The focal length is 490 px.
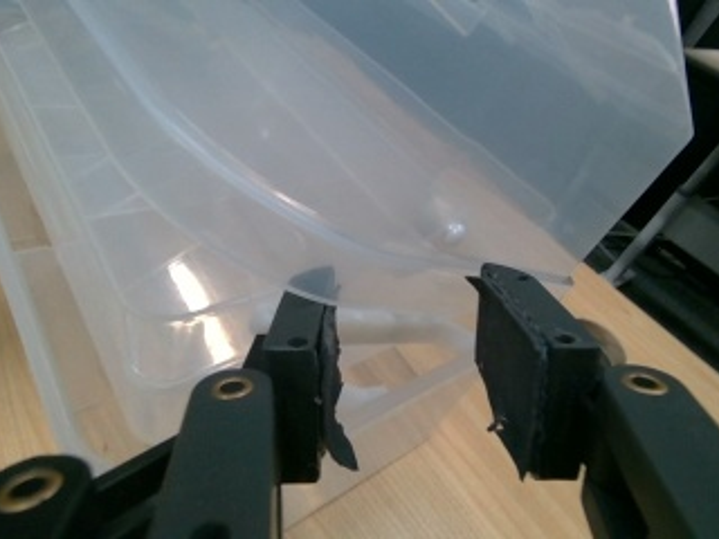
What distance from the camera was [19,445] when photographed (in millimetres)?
205

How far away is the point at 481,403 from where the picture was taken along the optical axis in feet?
0.957

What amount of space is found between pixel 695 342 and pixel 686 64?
1.005m

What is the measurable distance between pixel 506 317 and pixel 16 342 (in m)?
0.246

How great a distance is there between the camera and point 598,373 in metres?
0.071

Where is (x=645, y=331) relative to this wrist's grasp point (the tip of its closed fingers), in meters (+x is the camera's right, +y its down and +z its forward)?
(0.224, 0.044, 0.282)

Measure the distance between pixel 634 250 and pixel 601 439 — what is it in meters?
1.684

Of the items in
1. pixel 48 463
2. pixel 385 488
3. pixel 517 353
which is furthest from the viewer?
pixel 385 488

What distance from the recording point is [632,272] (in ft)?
5.414

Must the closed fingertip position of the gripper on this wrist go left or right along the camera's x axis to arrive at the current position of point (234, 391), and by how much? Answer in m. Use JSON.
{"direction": "left", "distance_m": 0.028}

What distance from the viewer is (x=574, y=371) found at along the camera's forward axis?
7.1 cm

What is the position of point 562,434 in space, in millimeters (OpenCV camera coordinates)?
(31, 25, 74)

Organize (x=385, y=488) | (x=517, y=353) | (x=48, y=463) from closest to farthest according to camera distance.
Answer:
(x=48, y=463) < (x=517, y=353) < (x=385, y=488)

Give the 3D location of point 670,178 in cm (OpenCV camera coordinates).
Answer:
(114.7, -33.5, 176.9)

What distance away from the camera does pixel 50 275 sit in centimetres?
26.8

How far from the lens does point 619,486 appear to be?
0.066 meters

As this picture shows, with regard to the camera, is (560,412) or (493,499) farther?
(493,499)

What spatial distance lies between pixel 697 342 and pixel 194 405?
1.859 metres

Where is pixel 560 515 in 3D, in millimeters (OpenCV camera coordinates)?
(106, 129, 253)

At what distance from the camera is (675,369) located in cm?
37.1

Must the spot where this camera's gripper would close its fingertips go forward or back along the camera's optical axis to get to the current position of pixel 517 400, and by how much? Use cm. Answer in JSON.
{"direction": "back", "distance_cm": 3.3}

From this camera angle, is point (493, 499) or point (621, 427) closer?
point (621, 427)

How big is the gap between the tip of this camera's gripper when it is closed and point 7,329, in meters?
0.225

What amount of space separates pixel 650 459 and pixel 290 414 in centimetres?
4.8

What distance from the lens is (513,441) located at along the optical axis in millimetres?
82

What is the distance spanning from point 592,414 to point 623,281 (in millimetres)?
1794

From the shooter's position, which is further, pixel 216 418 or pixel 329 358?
pixel 329 358
